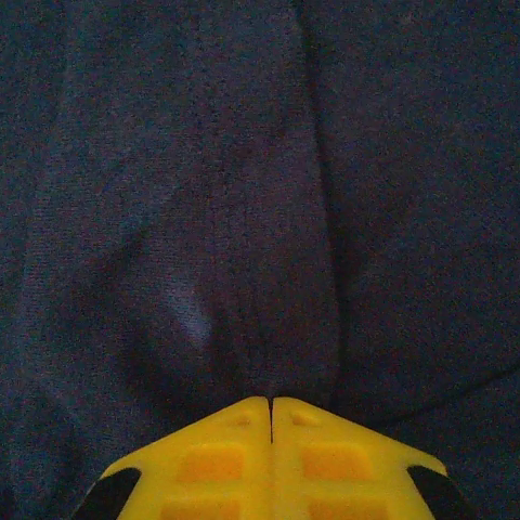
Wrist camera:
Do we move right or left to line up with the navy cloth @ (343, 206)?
right

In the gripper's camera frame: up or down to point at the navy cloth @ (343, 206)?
up

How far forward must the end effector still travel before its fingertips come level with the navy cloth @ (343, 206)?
0.7 inches

